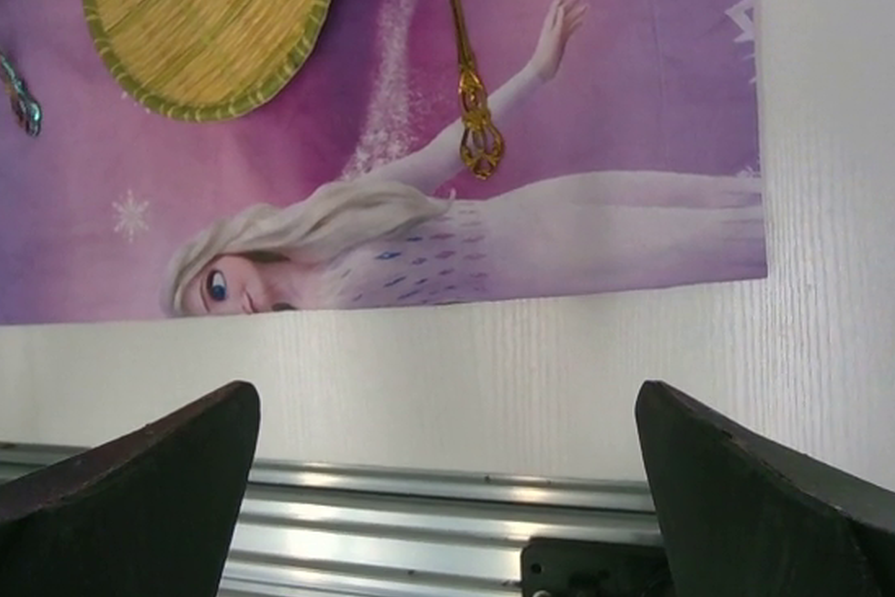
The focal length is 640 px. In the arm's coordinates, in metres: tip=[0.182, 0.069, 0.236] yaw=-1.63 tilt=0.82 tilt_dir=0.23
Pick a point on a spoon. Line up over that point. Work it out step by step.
Spoon: pixel (481, 150)
Going straight down, the gripper lands at: (562, 302)
Offset right in the image ≈ -0.047 m
Offset up in the image ≈ 0.086 m
Image right, in the arm's axes = (cos(yaw), sin(yaw)) = (cos(-1.63), sin(-1.63)) = (-0.059, -0.998)
Image up, in the arm's axes = (-sin(yaw), cos(yaw)) = (0.998, -0.059)
Move = offset right · image right + offset up · image up = -0.047 · (-0.059, -0.998) + 0.086 · (0.998, -0.059) = (0.089, 0.042) m
New position = tip + move = (0.182, 0.069) + (0.089, 0.042) = (0.271, 0.111) m
Distance to move = √(0.089² + 0.042²) = 0.098 m
Lined up to begin with (within 0.02 m)? 0.098 ≥ 0.02, so no
